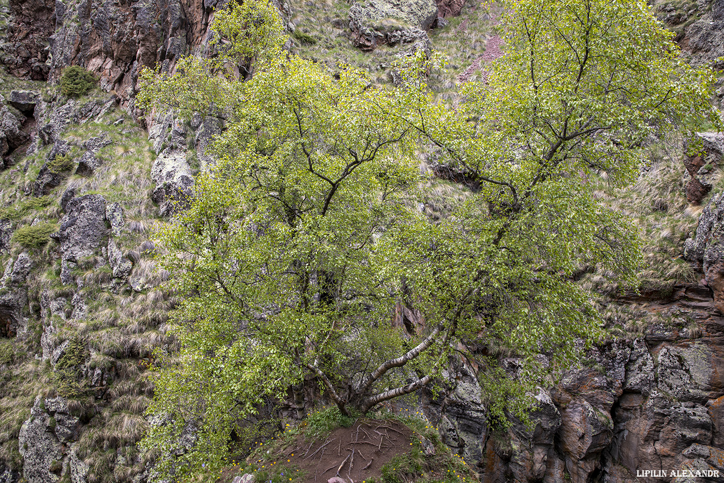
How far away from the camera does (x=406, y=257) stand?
9273 mm

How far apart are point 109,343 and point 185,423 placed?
312 inches

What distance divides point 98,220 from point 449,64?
32.9 m

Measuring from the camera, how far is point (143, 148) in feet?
82.6

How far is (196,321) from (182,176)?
42.8ft

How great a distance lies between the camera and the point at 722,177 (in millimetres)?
14766

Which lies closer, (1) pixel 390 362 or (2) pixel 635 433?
(1) pixel 390 362

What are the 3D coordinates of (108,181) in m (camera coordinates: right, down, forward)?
(-17.02, -4.06, 22.23)

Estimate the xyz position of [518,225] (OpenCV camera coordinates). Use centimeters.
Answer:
(382, -39, 807)

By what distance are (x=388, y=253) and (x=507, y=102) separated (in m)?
5.35

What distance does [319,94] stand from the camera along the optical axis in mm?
11719

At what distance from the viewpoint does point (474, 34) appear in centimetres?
3784

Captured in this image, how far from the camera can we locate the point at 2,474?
1416cm

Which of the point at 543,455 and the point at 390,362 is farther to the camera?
the point at 543,455

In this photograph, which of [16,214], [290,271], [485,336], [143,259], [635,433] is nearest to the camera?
[485,336]

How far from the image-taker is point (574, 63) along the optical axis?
9023 mm

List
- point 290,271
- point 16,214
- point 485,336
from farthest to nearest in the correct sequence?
1. point 16,214
2. point 290,271
3. point 485,336

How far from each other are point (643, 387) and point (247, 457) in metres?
16.7

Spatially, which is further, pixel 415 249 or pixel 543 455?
pixel 543 455

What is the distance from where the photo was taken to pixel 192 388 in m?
10.5

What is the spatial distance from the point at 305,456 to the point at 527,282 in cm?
832

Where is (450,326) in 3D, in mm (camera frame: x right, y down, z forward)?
(2480, 2384, 9234)

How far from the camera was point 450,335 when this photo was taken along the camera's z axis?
9.54m
